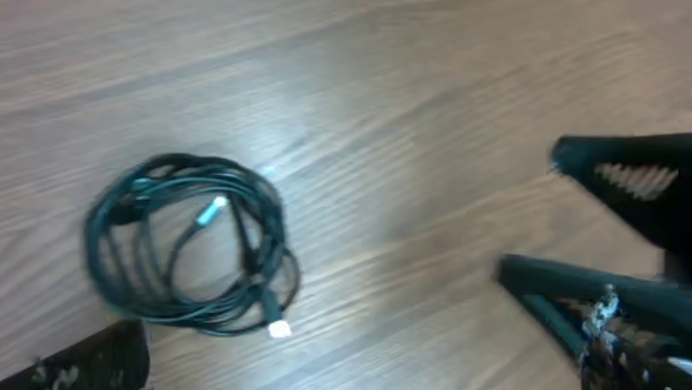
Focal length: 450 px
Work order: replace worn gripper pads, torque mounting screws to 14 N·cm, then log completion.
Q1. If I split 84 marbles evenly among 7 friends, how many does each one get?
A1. Each friend gets 12 marbles.

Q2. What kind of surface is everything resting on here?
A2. It's a brownish surface with a wood-grain look.

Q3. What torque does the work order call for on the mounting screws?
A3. 14 N·cm

Q4. the depth at pixel <186, 40>? Tell me briefly.
A4. The distance between the lens and pixel <186, 40> is 15.8 inches.

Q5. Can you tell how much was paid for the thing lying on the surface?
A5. No, the photo can't show that.

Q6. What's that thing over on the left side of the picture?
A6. A coiled dark cable.

